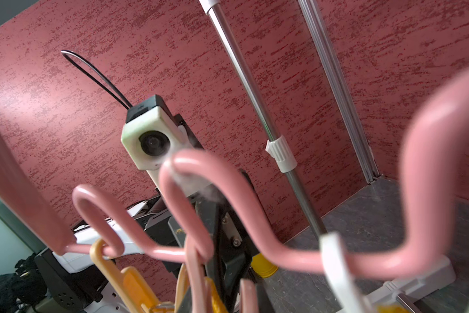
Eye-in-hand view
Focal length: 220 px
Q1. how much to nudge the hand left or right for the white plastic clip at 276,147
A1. right by 2.8 in

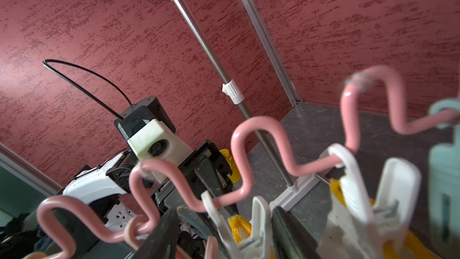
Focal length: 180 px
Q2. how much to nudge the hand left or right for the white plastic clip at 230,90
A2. right by 0.5 in

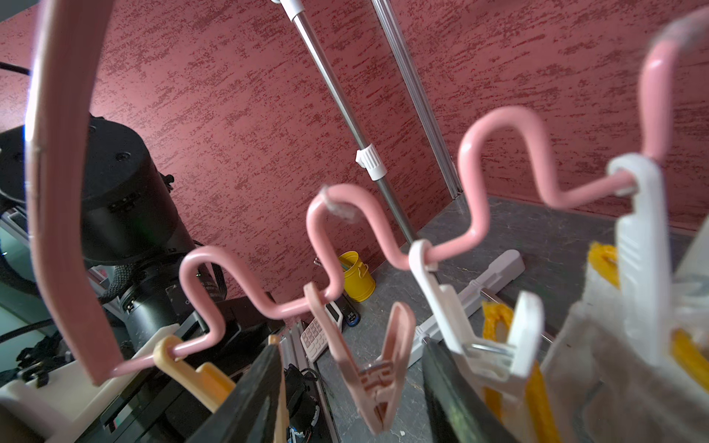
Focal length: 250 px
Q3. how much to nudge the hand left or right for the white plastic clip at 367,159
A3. right by 0.9 in

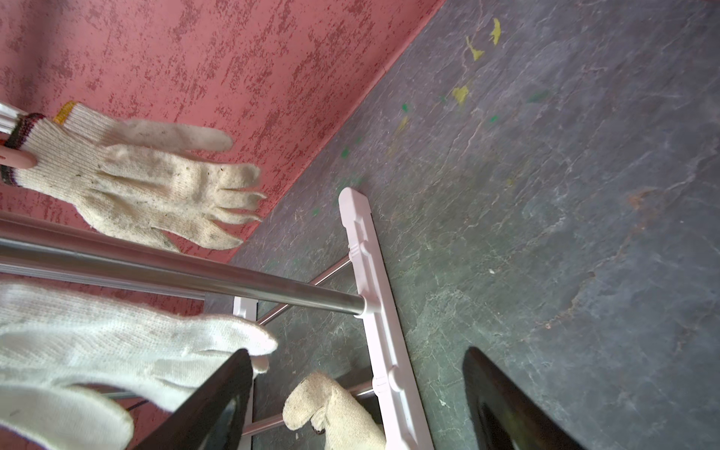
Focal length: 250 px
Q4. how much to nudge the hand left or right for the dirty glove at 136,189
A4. left by 8.1 in

